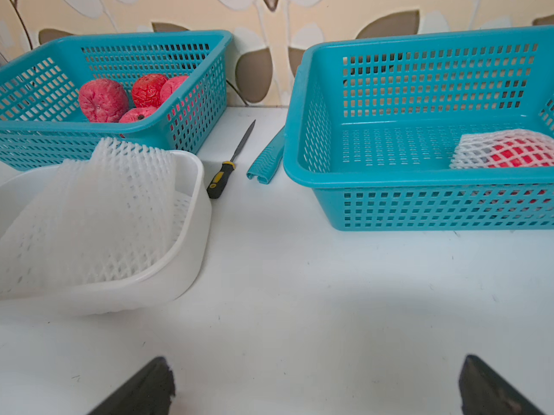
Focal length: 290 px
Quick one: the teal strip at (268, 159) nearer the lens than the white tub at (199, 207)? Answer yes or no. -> No
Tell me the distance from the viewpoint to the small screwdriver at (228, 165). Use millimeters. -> 409
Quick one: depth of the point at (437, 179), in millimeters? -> 205
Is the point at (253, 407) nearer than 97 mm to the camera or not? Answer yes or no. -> No
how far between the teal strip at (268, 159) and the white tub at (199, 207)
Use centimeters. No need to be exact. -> 13
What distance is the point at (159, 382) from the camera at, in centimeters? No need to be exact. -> 10
